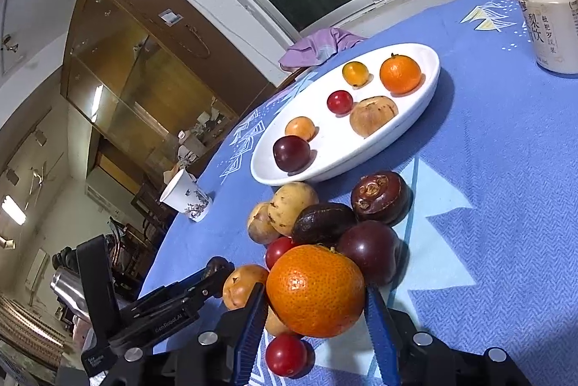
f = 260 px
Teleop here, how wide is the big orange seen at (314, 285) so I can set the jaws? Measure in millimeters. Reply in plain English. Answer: For the big orange seen at (314, 285), the width is 44 millimeters.
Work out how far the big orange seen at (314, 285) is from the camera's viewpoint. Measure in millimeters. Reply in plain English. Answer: The range from the camera to the big orange seen at (314, 285) is 101 millimeters.
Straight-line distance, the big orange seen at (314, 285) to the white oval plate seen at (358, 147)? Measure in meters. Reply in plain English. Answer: The 3D distance between the big orange seen at (314, 285) and the white oval plate seen at (358, 147) comes to 0.121 meters.
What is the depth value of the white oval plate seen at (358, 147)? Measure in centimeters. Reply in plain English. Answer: The camera sees the white oval plate seen at (358, 147) at a depth of 18.6 centimeters.
